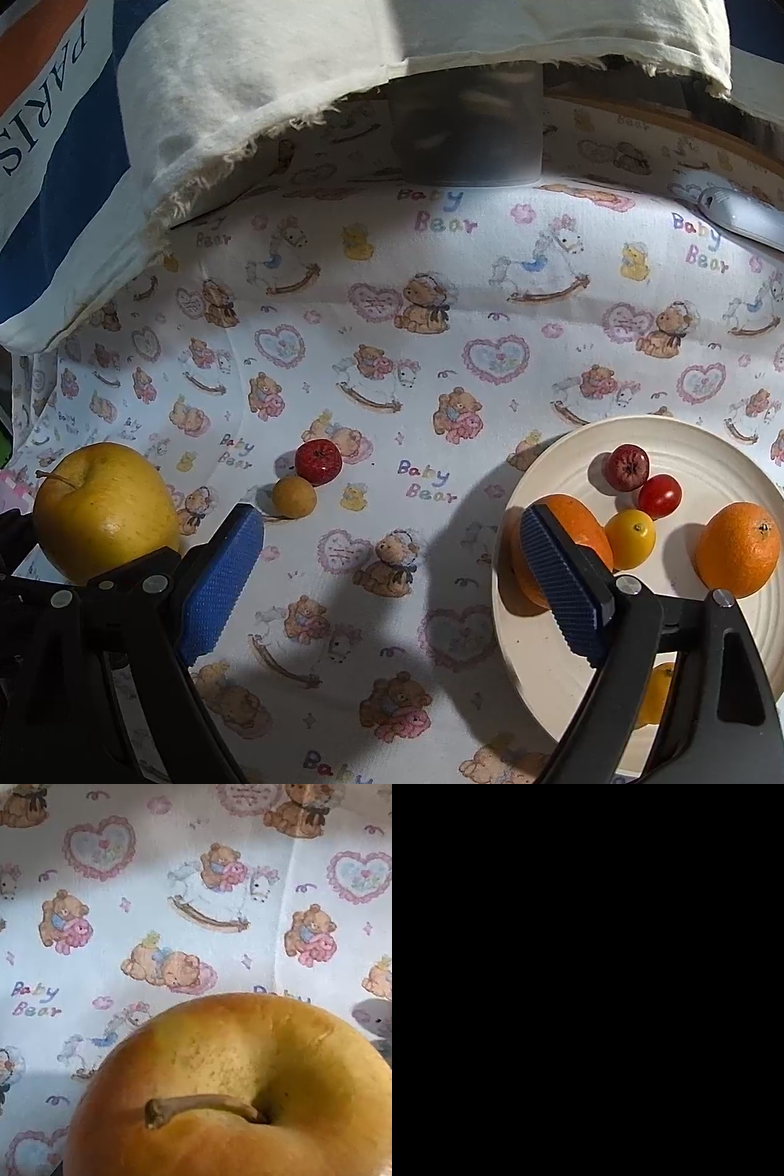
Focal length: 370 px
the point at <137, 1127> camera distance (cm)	6.6
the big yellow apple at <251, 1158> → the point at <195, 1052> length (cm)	2.5
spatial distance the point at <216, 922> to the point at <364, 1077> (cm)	13.2
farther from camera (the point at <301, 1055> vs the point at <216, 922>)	point at <216, 922>
